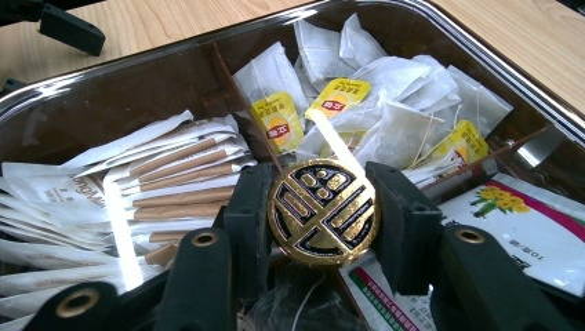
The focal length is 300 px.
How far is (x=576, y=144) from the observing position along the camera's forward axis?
131 millimetres

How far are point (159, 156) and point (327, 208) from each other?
0.11m

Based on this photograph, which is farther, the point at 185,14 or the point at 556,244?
the point at 185,14

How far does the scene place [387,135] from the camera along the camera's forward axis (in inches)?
5.64

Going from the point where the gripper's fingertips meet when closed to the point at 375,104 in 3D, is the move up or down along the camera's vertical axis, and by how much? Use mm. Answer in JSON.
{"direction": "up", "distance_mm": 36}

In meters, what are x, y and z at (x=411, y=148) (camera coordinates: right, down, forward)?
(0.058, -0.008, 0.144)

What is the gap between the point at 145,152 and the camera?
0.499 feet

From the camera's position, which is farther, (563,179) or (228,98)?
(228,98)

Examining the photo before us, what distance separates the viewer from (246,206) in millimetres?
72

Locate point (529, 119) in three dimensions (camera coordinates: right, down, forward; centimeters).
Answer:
(11.5, -2.2, 14.4)

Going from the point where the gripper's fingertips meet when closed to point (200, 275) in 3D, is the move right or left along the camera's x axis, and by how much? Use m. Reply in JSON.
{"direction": "left", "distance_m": 0.026}

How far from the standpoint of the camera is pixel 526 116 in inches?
5.71

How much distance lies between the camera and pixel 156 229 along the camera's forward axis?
0.386 ft

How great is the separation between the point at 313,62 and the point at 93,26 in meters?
0.19

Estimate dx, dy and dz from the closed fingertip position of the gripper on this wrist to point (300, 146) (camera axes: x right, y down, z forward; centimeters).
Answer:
(-0.5, -1.5, 2.5)

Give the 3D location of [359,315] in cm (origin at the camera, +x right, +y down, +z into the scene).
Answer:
(2.2, 4.8, 9.6)

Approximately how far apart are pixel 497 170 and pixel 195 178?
15.0 centimetres

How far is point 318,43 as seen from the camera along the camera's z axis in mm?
179

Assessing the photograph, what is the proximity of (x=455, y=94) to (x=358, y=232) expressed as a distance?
0.394 ft

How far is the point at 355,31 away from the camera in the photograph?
0.19m

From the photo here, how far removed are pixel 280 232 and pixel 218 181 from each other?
74 millimetres

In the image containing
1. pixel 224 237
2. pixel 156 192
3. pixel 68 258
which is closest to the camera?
pixel 224 237

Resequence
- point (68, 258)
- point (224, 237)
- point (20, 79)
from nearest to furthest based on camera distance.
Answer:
point (224, 237) < point (68, 258) < point (20, 79)

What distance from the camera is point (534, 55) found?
9.62 inches

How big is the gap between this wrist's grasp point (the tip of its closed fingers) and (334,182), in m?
0.04
